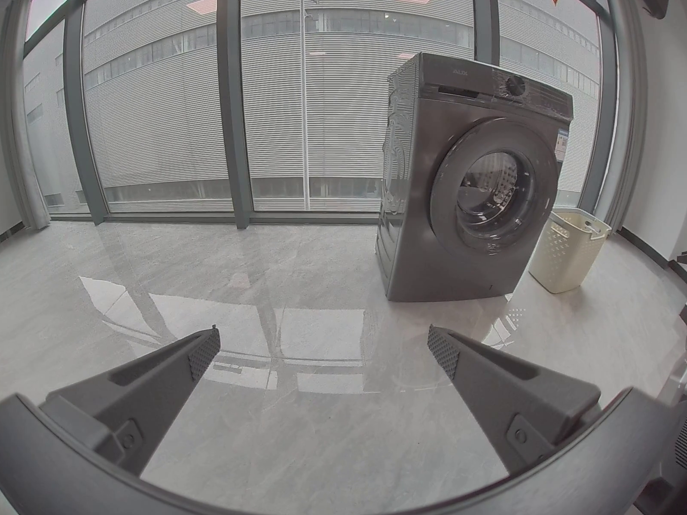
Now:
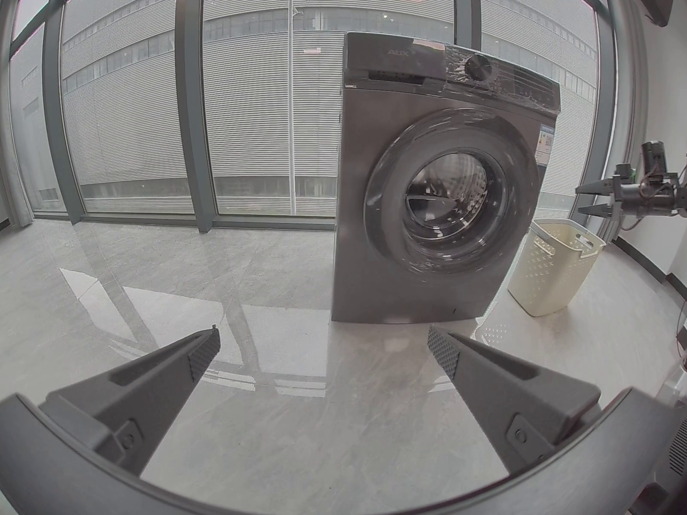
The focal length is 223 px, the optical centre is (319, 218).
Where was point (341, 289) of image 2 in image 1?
[401, 270]
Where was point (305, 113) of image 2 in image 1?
[342, 114]
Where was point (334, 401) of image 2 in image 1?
[404, 369]
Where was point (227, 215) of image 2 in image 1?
[263, 212]
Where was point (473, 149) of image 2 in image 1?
[510, 149]
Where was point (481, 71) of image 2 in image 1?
[518, 89]
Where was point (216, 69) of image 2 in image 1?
[255, 70]
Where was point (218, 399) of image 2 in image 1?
[298, 380]
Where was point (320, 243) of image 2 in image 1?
[358, 236]
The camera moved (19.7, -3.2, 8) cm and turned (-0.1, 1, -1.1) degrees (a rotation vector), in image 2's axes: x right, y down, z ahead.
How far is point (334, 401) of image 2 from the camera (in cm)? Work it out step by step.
Same point in image 1: (404, 369)
Lens distortion: too large to triangulate
Depth by eye ≈ 49.1 cm
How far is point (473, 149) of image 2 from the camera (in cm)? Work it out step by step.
Same point in image 1: (510, 149)
Lens distortion: too large to triangulate
Depth by eye ≈ 44.7 cm
